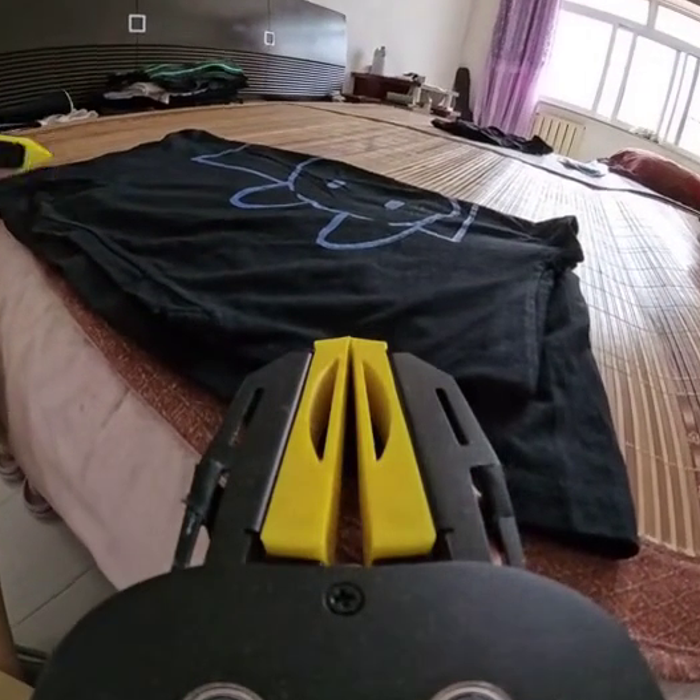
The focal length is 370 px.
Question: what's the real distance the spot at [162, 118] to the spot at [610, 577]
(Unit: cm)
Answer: Just about 134.2 cm.

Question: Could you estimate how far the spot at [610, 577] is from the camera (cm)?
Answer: 15.1 cm.

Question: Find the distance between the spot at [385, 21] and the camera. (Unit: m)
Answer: About 2.602 m from the camera.

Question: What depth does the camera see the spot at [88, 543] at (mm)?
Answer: 213 mm from the camera.

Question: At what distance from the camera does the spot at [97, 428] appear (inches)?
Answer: About 8.7 in.

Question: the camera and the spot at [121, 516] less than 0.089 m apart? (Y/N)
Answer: N

